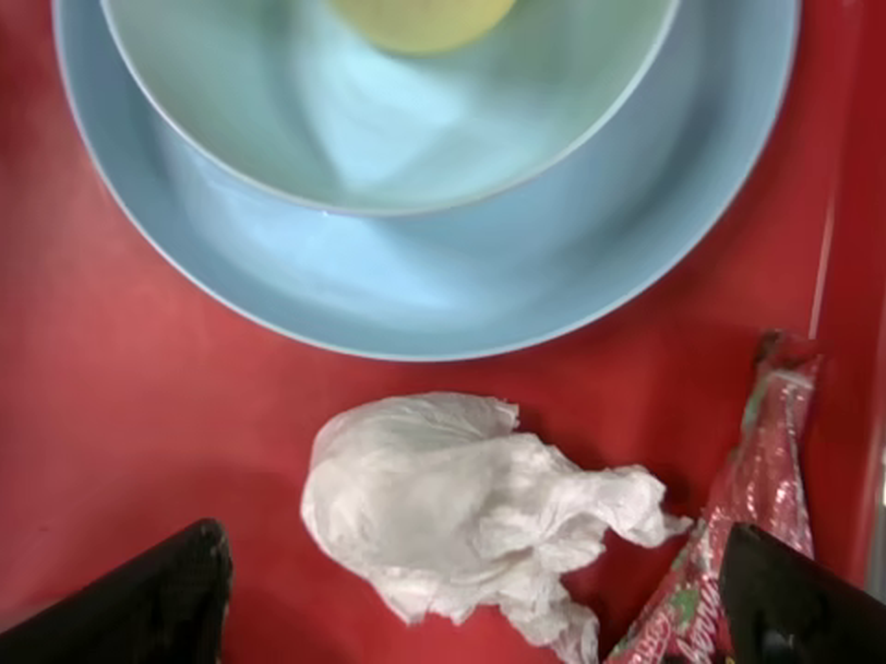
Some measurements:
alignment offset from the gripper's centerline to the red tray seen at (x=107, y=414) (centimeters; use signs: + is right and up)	[-10.8, -2.4]
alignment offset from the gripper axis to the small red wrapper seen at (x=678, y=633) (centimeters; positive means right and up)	[+5.6, -7.4]
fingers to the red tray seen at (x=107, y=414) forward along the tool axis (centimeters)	7.6
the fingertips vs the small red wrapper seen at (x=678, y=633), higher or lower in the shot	higher
